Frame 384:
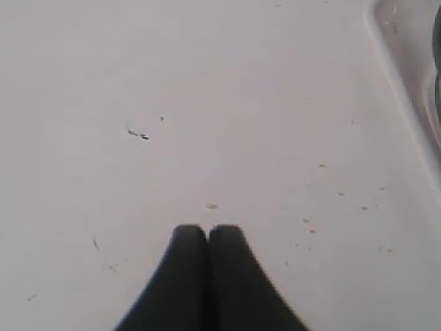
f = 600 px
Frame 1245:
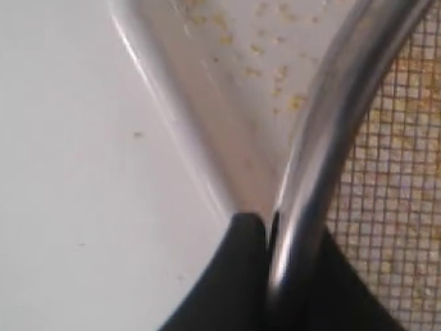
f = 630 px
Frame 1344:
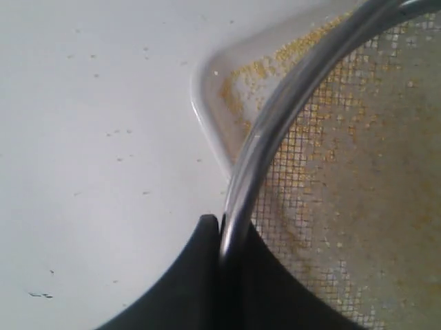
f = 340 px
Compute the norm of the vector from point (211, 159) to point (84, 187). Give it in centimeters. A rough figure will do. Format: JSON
{"result_cm": 8}
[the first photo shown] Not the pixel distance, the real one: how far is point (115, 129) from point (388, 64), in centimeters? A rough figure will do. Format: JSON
{"result_cm": 15}
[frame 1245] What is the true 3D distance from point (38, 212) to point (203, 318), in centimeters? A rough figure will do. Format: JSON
{"result_cm": 12}
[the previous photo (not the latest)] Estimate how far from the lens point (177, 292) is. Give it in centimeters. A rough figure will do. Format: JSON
{"result_cm": 20}
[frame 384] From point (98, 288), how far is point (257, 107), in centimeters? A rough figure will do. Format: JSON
{"result_cm": 13}
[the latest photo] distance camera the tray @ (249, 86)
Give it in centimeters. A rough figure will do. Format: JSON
{"result_cm": 20}
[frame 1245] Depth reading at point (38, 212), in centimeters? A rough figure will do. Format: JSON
{"result_cm": 19}
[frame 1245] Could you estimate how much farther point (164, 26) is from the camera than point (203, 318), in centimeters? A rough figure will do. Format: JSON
{"result_cm": 10}
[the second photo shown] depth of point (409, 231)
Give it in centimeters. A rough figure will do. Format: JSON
{"result_cm": 17}
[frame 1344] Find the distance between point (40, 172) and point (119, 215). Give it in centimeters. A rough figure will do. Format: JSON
{"result_cm": 5}
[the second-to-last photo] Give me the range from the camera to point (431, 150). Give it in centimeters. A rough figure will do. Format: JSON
{"result_cm": 17}
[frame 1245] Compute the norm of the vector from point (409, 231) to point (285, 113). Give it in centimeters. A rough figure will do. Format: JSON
{"result_cm": 5}
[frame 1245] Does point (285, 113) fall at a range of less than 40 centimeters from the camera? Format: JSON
{"result": true}
